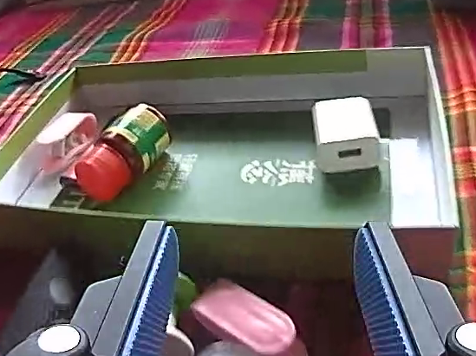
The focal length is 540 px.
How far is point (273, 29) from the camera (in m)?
0.448
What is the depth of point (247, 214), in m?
0.264
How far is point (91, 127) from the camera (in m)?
0.337
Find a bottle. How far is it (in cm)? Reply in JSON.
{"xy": [132, 140], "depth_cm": 28.3}
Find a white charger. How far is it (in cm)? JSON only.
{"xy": [343, 125], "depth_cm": 28.0}
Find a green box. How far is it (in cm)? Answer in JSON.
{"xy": [243, 191], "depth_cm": 27.8}
